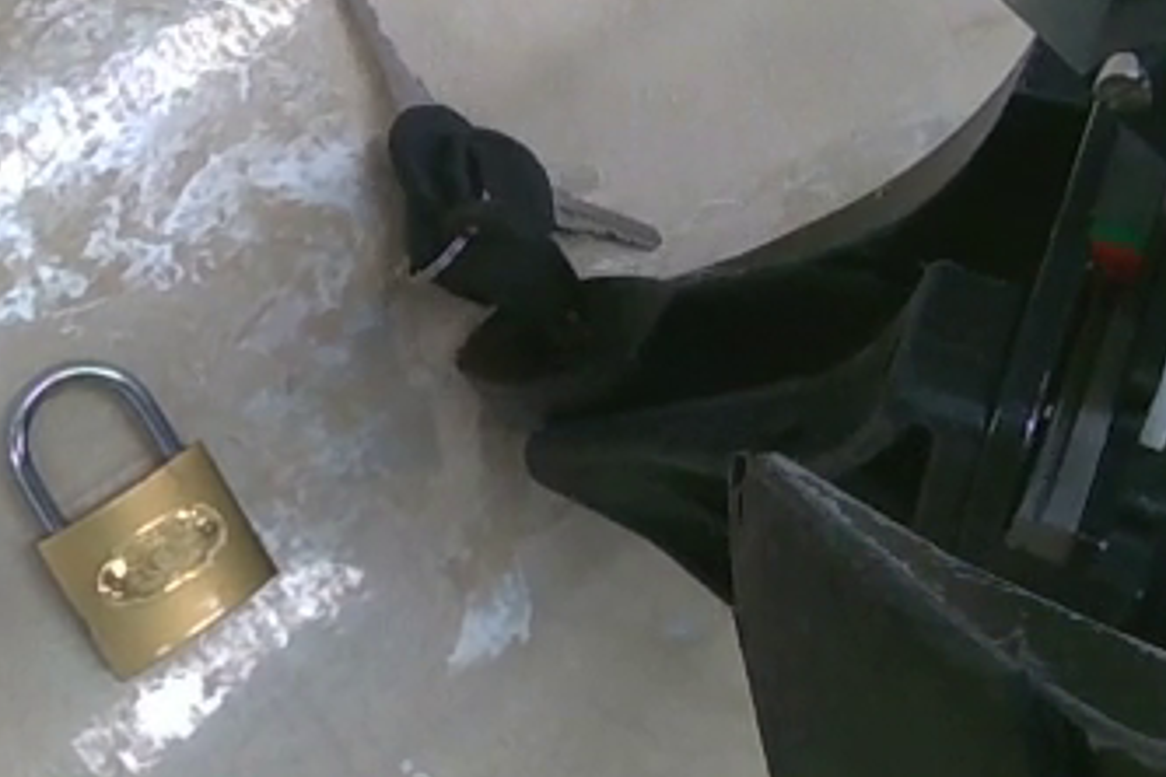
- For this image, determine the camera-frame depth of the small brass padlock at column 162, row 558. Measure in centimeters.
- 25.8 cm.
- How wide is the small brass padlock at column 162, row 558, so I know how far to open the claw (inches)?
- 1.4 in wide.
